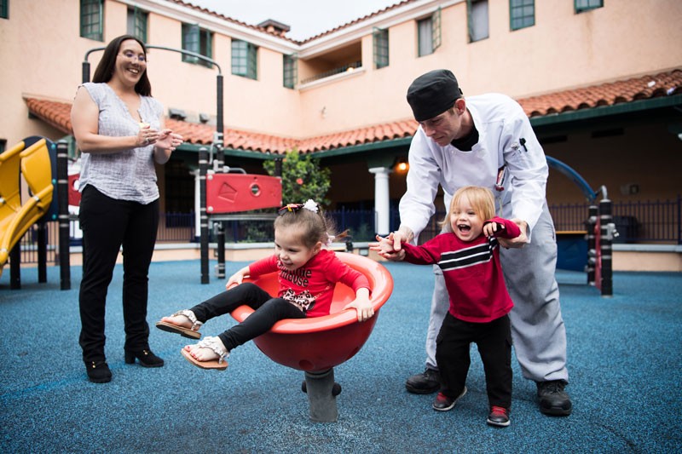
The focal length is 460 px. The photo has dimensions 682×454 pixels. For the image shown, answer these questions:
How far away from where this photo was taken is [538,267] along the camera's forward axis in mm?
2336

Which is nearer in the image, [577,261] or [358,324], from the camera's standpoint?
[358,324]

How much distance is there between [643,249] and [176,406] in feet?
32.7

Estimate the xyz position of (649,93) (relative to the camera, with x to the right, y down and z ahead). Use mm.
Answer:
(5551, -2411, 8352)

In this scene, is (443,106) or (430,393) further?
(430,393)

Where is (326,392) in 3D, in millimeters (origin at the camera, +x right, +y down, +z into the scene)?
(-66, 734, 2059)

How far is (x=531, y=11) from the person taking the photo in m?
11.8

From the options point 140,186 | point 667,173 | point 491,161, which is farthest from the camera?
point 667,173

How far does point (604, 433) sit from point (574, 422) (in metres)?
0.15

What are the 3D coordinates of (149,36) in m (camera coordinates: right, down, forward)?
(-5.52, -5.51, 13.38)

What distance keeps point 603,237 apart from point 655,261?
4.80m

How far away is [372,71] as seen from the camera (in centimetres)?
1461

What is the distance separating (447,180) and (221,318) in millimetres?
2858

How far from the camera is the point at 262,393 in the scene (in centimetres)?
246

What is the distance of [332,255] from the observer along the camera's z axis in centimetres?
214

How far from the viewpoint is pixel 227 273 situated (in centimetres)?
854

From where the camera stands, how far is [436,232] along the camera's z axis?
488 inches

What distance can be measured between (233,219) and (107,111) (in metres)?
4.10

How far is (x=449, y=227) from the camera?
7.91ft

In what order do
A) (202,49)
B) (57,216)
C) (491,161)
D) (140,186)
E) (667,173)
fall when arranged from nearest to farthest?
1. (491,161)
2. (140,186)
3. (57,216)
4. (667,173)
5. (202,49)

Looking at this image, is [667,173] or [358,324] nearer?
[358,324]

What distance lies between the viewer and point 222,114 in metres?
7.63

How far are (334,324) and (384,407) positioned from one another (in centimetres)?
79
